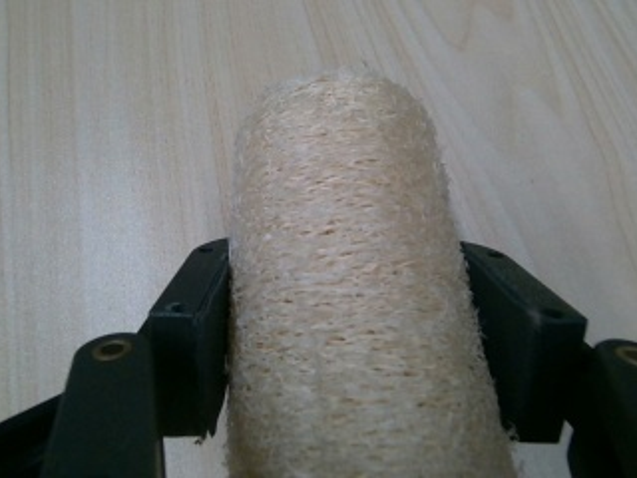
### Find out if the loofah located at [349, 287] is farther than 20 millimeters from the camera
yes

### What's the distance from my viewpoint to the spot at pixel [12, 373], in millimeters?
108 millimeters

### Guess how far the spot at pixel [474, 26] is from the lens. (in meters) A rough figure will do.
0.15 meters

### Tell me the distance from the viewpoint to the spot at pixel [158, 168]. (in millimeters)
129 millimeters

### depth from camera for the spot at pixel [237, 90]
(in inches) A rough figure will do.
6 inches

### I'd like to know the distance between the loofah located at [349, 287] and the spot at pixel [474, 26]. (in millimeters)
134 millimeters

